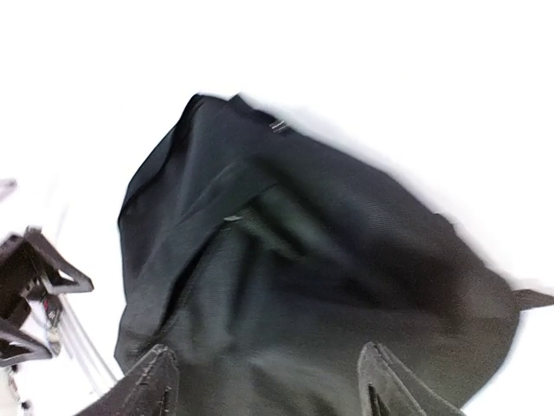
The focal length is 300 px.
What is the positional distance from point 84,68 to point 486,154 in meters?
0.788

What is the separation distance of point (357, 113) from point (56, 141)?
0.688 m

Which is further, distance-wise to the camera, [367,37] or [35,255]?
[367,37]

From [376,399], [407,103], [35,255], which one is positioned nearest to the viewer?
[376,399]

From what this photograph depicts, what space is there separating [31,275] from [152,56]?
49.1 cm

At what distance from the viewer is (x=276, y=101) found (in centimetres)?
37.1

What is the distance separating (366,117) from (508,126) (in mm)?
163

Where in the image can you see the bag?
(312, 286)

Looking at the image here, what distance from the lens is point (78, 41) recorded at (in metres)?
0.513

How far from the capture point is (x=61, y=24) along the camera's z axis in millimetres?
459

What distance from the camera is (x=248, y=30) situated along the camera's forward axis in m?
0.427

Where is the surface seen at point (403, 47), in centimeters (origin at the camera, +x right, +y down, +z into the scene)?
(16.5, -20.0, 30.8)

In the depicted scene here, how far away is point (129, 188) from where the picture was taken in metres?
0.366

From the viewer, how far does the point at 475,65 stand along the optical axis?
0.264 meters

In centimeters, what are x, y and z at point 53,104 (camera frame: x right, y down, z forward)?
(-51.2, -24.5, 54.4)

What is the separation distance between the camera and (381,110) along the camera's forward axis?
307mm

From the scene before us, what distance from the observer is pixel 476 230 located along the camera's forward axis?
0.241 metres

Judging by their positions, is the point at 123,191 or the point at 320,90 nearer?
the point at 320,90
